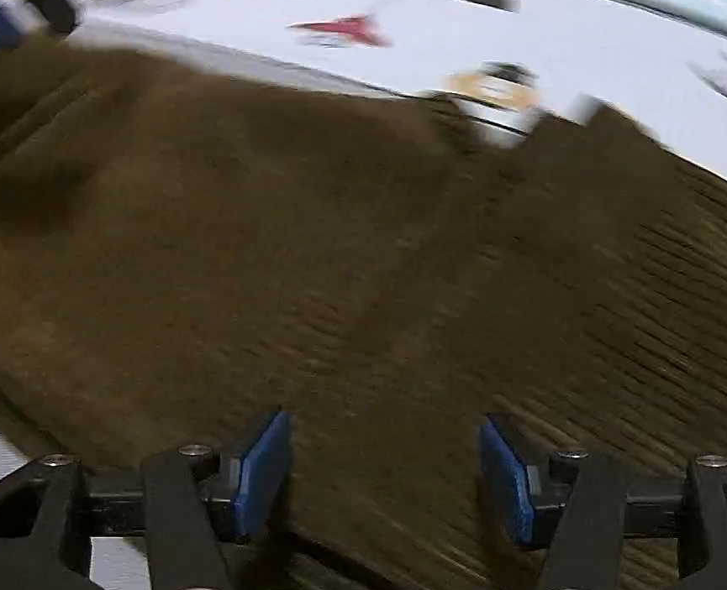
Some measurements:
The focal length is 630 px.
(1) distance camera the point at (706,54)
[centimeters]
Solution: I'd say 47.8 centimeters.
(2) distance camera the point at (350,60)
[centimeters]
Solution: I'd say 41.9 centimeters.
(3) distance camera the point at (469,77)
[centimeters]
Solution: I'd say 40.7 centimeters.
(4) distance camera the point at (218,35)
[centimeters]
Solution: I'd say 44.5 centimeters.
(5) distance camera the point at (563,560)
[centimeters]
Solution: I'd say 6.6 centimeters.
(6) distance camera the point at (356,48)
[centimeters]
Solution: I'd say 43.2 centimeters.
